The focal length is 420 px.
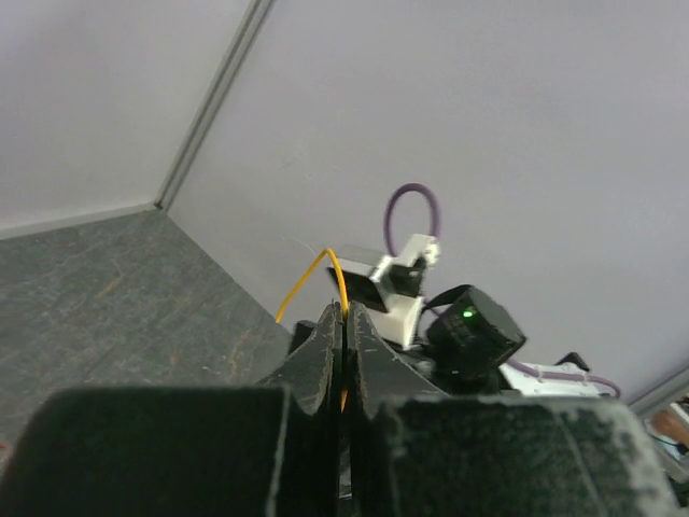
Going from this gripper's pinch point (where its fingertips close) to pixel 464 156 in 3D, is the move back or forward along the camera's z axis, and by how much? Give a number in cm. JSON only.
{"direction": "forward", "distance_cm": 60.3}

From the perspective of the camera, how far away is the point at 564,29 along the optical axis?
25.58 inches

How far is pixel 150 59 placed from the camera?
71.7cm

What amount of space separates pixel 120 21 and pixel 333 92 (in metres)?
0.36

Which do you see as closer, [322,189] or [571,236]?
[571,236]

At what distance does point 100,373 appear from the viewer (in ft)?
2.05

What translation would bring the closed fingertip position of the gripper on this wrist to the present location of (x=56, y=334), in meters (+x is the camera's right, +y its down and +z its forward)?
(-0.440, 0.093, 0.477)

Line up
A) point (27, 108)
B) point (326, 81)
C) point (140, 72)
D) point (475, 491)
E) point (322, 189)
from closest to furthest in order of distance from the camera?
point (475, 491), point (27, 108), point (140, 72), point (326, 81), point (322, 189)

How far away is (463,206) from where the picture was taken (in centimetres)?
77.6

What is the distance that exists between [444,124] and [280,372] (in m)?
0.74

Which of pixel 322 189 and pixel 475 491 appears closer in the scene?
pixel 475 491

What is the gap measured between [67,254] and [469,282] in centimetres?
73.6

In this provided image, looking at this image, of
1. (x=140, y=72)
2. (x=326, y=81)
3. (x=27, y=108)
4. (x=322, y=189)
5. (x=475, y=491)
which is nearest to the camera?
(x=475, y=491)

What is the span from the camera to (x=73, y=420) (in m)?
0.03

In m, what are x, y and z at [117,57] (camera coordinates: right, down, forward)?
(-0.371, -0.321, 0.665)

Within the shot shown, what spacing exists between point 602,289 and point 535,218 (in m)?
0.17

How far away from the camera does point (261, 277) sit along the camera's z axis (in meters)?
0.99

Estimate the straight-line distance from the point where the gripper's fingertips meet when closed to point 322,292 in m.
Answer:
0.79

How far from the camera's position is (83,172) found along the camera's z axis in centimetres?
77.4

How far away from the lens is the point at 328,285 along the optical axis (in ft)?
3.03

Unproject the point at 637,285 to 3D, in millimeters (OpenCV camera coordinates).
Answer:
(481, 45, 702)

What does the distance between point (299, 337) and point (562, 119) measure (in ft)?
1.99

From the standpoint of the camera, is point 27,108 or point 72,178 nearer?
point 27,108

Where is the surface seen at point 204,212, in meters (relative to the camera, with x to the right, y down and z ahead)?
(-0.350, -0.111, 1.000)

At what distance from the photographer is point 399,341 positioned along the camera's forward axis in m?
0.30

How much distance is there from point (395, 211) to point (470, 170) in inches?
6.33

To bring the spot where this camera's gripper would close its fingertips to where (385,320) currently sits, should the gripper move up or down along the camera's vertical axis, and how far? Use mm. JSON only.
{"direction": "down", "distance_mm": 23}
